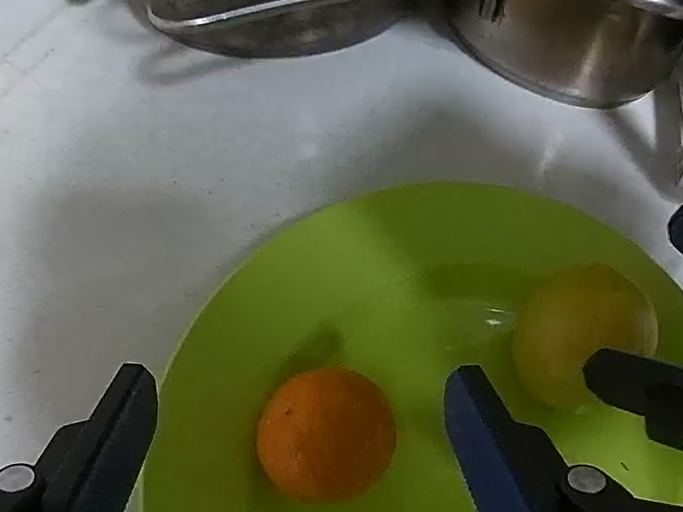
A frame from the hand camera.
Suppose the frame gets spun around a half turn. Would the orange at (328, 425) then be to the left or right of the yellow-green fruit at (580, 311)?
Right
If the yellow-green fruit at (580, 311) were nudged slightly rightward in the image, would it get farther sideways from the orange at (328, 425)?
Yes
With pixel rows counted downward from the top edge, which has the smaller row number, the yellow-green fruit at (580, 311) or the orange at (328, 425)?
The yellow-green fruit
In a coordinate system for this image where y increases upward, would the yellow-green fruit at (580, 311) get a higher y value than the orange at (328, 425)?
Yes
